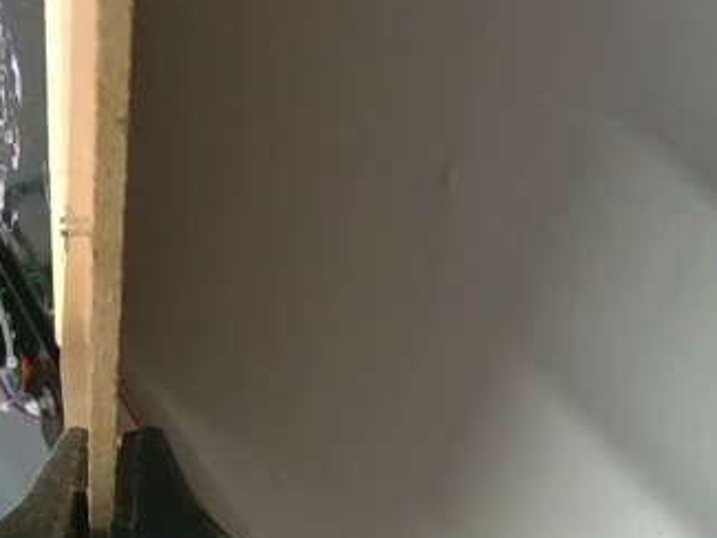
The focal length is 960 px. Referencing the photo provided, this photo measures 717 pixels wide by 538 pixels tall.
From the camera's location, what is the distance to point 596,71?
19.7 centimetres

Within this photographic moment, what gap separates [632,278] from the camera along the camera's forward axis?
20.1cm

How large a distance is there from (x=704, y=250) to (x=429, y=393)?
0.097m

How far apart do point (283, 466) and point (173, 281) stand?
0.097 meters

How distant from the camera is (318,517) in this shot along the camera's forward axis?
337 millimetres

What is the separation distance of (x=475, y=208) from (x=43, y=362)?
1.398 feet

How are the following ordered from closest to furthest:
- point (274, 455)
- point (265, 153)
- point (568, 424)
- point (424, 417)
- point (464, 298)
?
point (568, 424) < point (464, 298) < point (424, 417) < point (265, 153) < point (274, 455)

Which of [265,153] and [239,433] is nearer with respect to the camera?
[265,153]

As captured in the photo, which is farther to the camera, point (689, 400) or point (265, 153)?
point (265, 153)

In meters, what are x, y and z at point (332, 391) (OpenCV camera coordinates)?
(-0.009, 0.039, 0.309)

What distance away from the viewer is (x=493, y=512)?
9.97 inches

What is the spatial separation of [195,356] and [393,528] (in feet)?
0.447

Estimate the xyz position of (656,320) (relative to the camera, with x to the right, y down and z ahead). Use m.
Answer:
(0.056, 0.010, 0.198)

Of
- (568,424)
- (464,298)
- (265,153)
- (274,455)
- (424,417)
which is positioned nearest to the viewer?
(568,424)

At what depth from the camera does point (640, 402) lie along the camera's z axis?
0.673ft

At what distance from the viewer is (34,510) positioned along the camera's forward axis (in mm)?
96

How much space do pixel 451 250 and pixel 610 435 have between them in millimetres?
59

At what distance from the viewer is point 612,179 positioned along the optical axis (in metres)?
0.199

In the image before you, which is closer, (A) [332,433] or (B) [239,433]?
(A) [332,433]

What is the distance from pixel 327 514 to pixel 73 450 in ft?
0.726

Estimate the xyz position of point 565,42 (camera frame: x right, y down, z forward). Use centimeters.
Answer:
(3.9, -4.4, 20.1)

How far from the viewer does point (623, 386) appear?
208 millimetres

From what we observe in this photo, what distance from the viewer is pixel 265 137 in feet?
1.019
